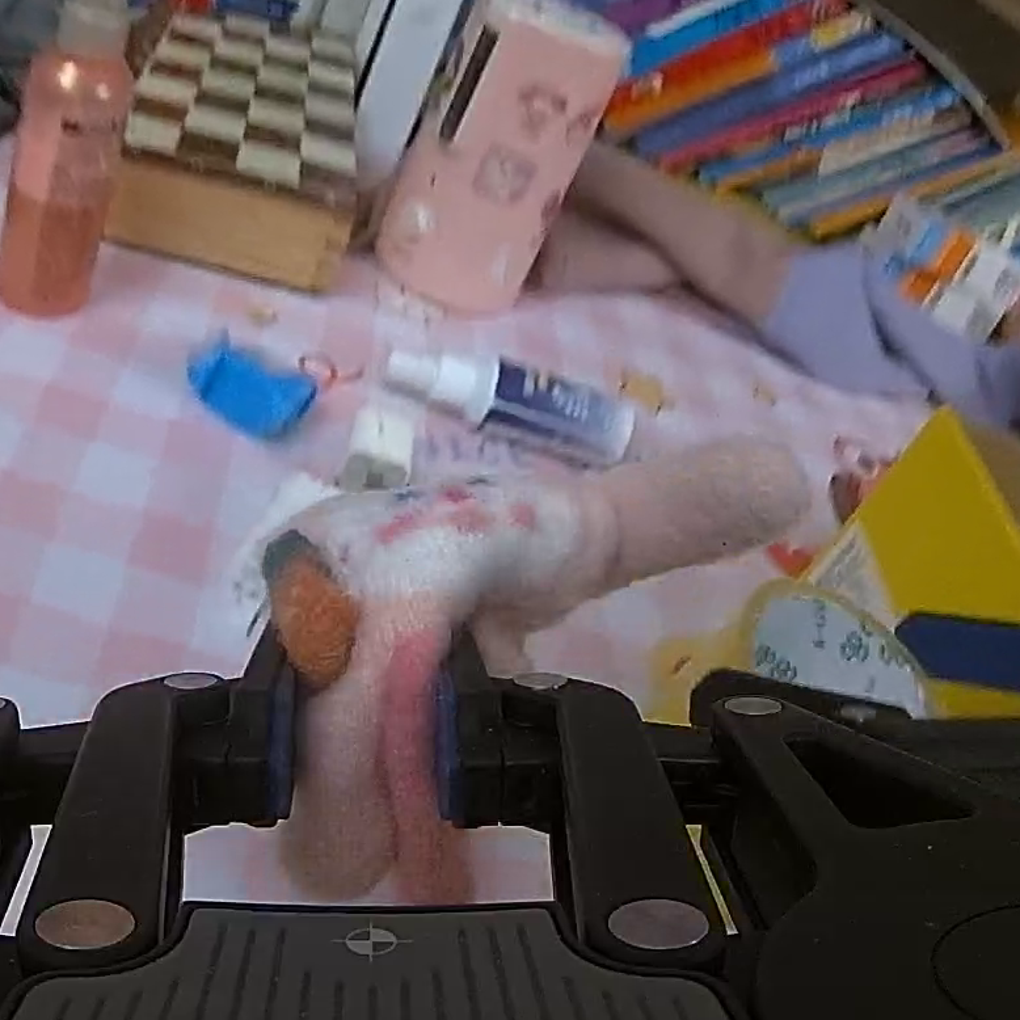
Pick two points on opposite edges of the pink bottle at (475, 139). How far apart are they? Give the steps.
Physical size ≈ 8.2 cm
Edges: (424, 115), (568, 183)
Apparent size = sqrt((568 - 424)^2 + (183 - 115)^2) = 159 px
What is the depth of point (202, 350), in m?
0.43
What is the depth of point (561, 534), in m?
0.15
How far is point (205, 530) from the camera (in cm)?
34.8
